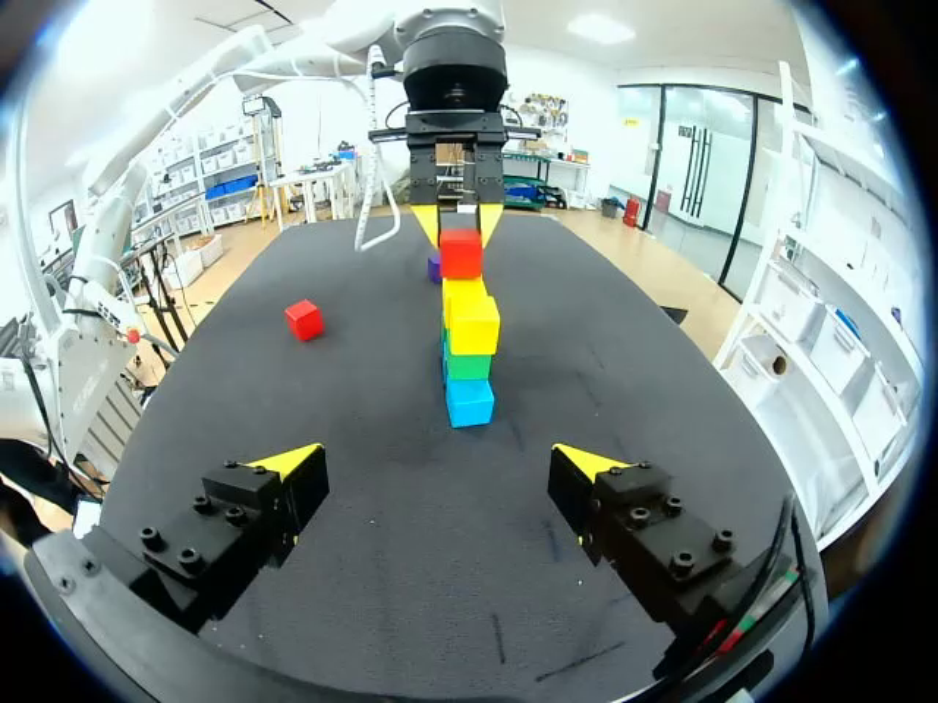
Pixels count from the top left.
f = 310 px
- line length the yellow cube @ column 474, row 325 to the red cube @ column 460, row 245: 2.5 inches.
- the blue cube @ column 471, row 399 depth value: 8.6 inches.
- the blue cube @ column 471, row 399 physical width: 1.3 inches.
